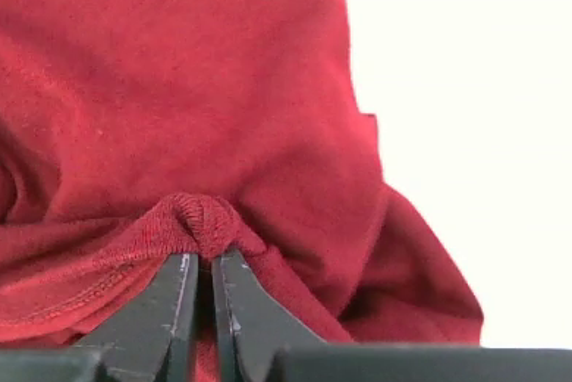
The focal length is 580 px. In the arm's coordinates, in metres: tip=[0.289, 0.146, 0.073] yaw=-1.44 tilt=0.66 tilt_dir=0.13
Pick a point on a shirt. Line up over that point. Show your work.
Shirt: at (207, 219)
Going straight down, the gripper lands at: (204, 256)
Gap right in the image ~ 0.001 m
Gap up in the image ~ 0.013 m
Image right, in the arm's axes = (cos(yaw), sin(yaw)) = (cos(-1.44), sin(-1.44)) = (0.130, -0.991)
Image up, in the arm's axes = (-sin(yaw), cos(yaw)) = (0.991, 0.130)
Move = gap right * image right + gap up * image up = 0.001 * (0.130, -0.991) + 0.013 * (0.991, 0.130) = (0.013, 0.001) m
Target = tip + move = (0.289, 0.146) + (0.013, 0.001) = (0.302, 0.147) m
Length of the move = sqrt(0.013**2 + 0.001**2) = 0.013 m
Lined up before the move (within 0.02 m)? 0.013 < 0.02, so yes
